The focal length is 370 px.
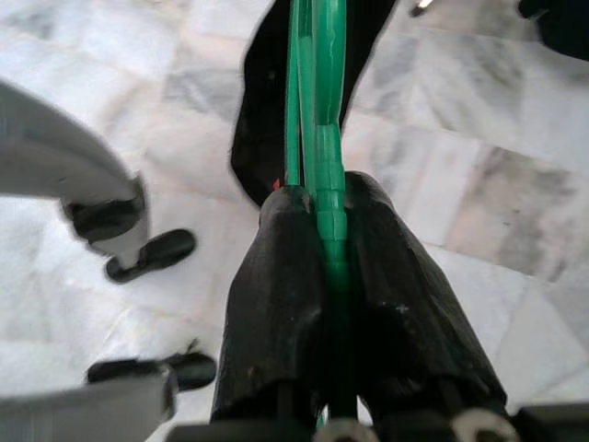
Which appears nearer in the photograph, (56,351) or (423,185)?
(56,351)

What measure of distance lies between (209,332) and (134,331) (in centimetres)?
14.5

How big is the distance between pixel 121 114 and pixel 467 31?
91.2 cm

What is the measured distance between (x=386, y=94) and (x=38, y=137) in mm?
824

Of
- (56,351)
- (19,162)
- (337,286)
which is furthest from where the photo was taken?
(56,351)

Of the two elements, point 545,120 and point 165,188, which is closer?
point 165,188

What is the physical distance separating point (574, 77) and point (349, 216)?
125.2 centimetres

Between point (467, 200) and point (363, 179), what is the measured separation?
91.3cm

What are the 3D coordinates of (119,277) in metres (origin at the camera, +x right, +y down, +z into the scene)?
(-0.337, 0.121, 0.708)

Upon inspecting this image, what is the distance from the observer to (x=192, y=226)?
0.79 m

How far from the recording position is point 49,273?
0.74 metres

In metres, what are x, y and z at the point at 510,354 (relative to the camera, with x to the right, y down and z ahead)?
(0.484, 0.316, 0.837)

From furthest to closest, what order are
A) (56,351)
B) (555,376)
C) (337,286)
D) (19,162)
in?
(555,376), (56,351), (19,162), (337,286)

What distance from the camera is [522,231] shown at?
90.1 cm

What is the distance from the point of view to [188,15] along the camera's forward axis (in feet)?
3.05

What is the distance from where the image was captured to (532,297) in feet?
2.86

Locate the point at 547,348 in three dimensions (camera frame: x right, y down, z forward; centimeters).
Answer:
(57.6, 30.9, 85.1)

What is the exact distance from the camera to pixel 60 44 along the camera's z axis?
2.882ft

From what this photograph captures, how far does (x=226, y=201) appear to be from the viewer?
814mm

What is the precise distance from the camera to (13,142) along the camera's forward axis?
9.74 inches

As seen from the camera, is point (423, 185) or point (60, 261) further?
point (423, 185)

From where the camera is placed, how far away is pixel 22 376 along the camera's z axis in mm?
697

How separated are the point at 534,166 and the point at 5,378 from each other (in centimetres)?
124.9
